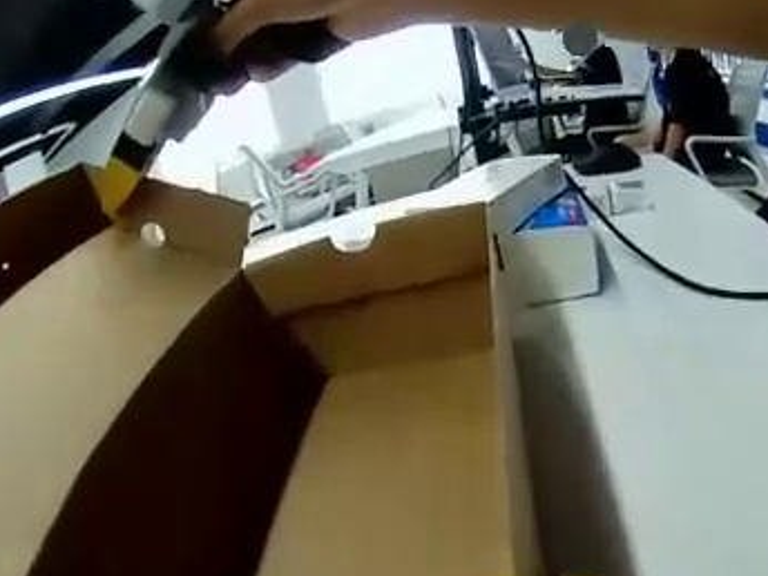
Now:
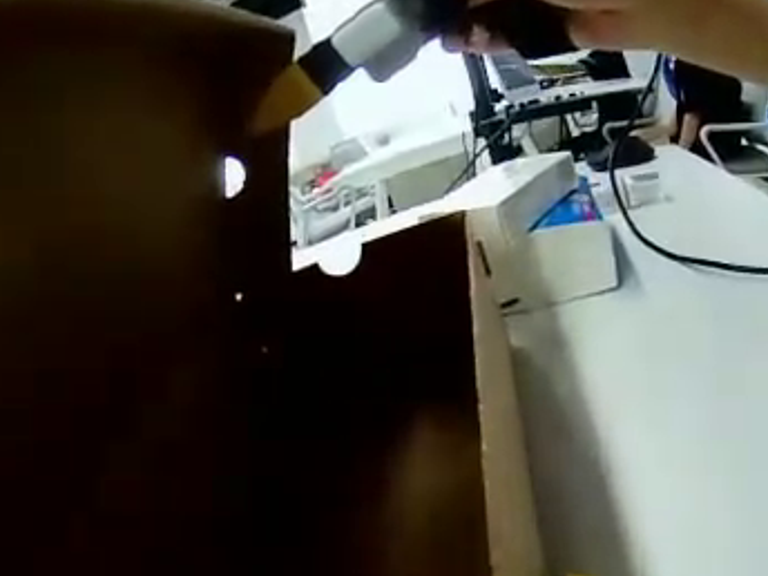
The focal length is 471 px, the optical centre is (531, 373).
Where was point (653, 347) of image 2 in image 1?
[633, 355]
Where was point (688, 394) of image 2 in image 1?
[668, 403]
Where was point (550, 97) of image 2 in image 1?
[540, 97]
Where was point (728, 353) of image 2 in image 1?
[708, 366]
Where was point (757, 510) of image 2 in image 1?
[733, 520]
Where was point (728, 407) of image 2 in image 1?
[707, 418]
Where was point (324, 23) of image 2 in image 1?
hidden
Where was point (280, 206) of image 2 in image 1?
moved
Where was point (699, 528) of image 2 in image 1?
[676, 535]
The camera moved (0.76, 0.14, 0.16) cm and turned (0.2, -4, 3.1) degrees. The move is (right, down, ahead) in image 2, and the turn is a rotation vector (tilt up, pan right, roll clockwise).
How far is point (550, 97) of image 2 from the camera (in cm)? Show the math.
Match in image 1: (540, 97)
Lens distortion: too large to triangulate
Depth ~ 70.8 cm
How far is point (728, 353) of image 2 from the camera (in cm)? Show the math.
Match in image 1: (708, 366)
Lens distortion: too large to triangulate
Depth ~ 23.3 cm
